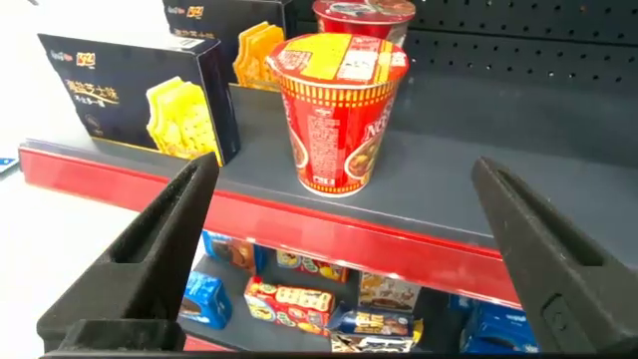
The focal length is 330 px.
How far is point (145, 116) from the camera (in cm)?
29.3
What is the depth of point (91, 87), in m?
0.29
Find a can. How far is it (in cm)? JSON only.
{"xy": [340, 71], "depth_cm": 21.0}
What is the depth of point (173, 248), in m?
0.09
